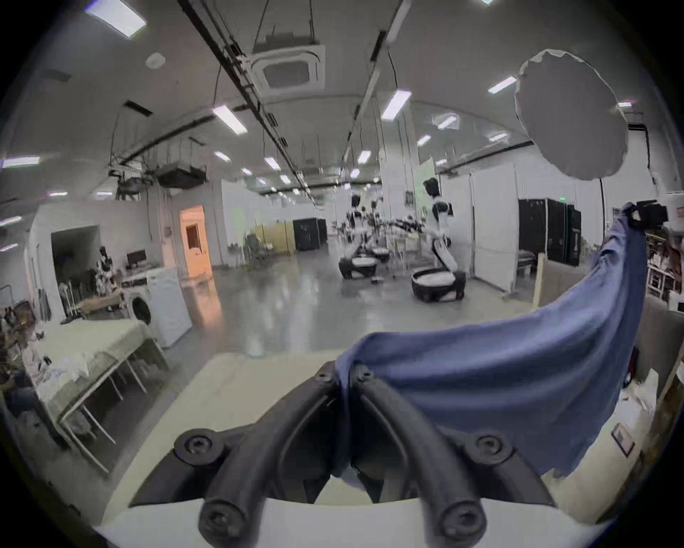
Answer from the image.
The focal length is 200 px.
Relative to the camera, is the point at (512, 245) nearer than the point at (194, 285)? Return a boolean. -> True
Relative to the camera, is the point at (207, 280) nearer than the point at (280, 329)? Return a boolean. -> False
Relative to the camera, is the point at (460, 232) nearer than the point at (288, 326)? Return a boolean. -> False
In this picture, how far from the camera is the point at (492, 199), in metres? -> 2.30 m.
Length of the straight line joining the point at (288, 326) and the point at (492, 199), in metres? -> 3.30 m.
